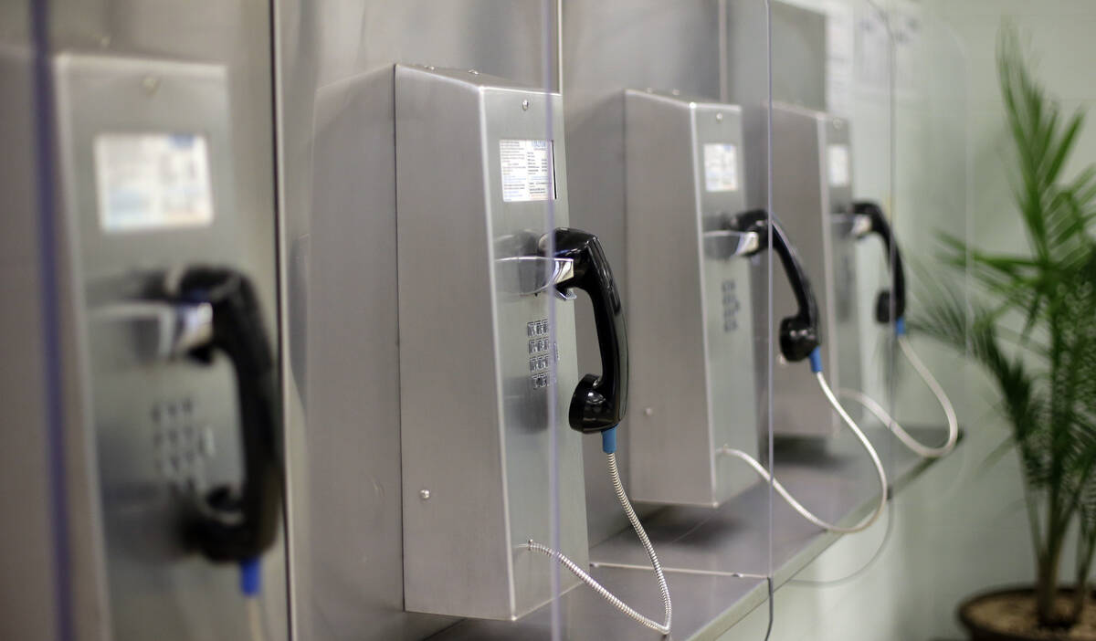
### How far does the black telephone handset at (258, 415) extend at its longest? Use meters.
Approx. 0.2 m

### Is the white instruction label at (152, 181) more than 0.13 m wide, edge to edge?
No

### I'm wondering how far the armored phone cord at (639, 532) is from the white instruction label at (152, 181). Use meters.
Approx. 0.7 m

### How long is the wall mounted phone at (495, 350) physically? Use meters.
Approx. 0.5 m

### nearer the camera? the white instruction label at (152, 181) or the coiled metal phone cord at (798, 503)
The white instruction label

